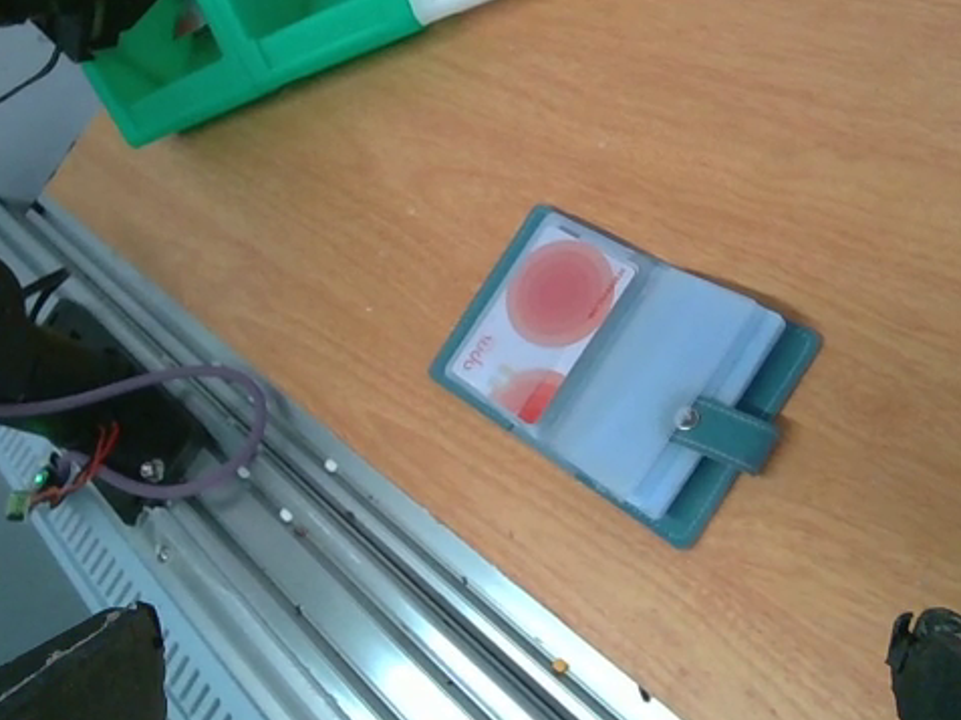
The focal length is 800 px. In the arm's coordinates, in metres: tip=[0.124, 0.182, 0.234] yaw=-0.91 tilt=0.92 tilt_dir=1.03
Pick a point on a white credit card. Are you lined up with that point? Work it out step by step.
White credit card: pixel (559, 295)
Spot straight below the gripper: (799, 675)
Gap right in the picture: about -0.084 m
Gap up in the picture: about 0.165 m
Picture right, in the arm's axes = (cos(yaw), sin(yaw)) = (cos(-0.91), sin(-0.91)) = (0.614, -0.790)
Picture up, in the arm's axes = (-sin(yaw), cos(yaw)) = (0.790, 0.614)
Move = gap right * picture right + gap up * picture up = -0.084 * (0.614, -0.790) + 0.165 * (0.790, 0.614) = (0.079, 0.168) m
Target = tip + move = (0.124, 0.182) + (0.079, 0.168) = (0.203, 0.350) m
Length of the move = sqrt(0.079^2 + 0.168^2) = 0.186 m
Lined up (within 0.02 m)? 0.186 >= 0.02, so no
